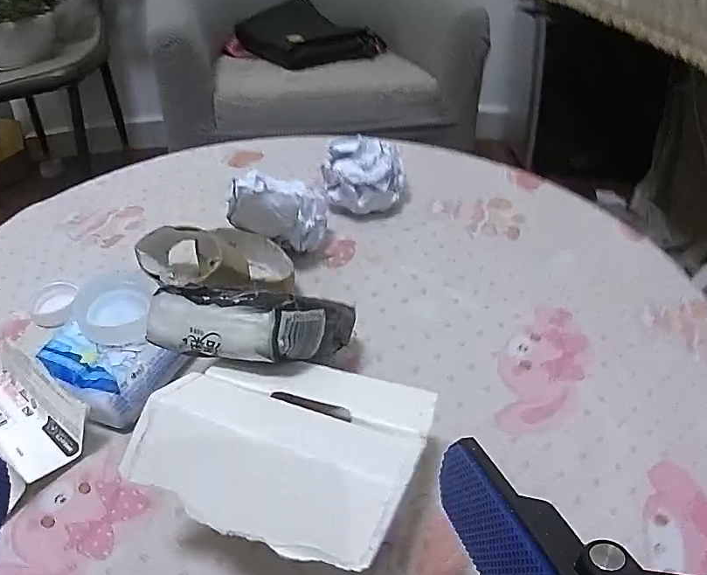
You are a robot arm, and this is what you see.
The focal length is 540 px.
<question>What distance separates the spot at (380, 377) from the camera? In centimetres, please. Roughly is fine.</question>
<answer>Relative to the camera, the spot at (380, 377) sits at a depth of 23 centimeters.</answer>
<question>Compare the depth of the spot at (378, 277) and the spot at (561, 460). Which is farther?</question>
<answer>In this photo, of the spot at (378, 277) and the spot at (561, 460), the more distant one is the spot at (378, 277).</answer>
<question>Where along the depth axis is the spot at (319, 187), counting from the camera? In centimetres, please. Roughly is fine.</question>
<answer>The spot at (319, 187) is at a depth of 36 centimeters.</answer>
